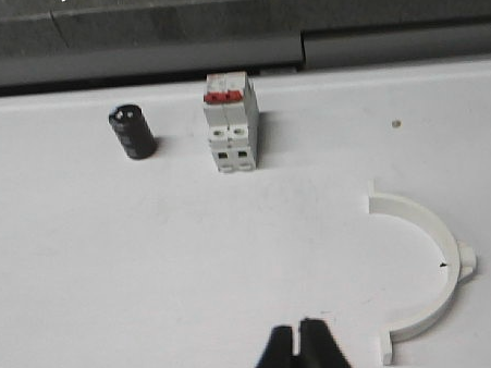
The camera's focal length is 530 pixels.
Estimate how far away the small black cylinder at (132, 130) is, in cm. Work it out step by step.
Physical span ≈ 5.0 cm
Opposite edges: (120, 106), (145, 156)
Span in the image = √((145 − 120)² + (156 − 106)²) = 56 px
Depth = focal length × physical span ÷ span in the image = 530 × 5.0 ÷ 56 = 47.3 cm
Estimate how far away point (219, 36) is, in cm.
51.9
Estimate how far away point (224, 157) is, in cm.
47.2
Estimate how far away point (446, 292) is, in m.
0.367
